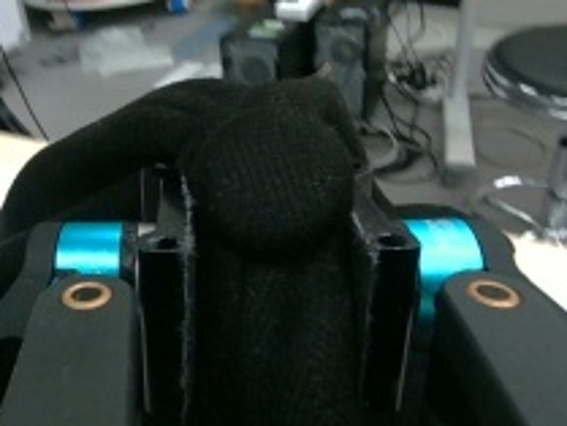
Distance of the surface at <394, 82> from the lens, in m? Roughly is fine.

1.99

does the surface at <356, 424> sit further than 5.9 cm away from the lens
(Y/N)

Y

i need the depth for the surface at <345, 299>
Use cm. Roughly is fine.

9

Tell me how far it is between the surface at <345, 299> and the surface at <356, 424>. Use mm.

16

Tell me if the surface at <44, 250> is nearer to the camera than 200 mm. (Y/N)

Y

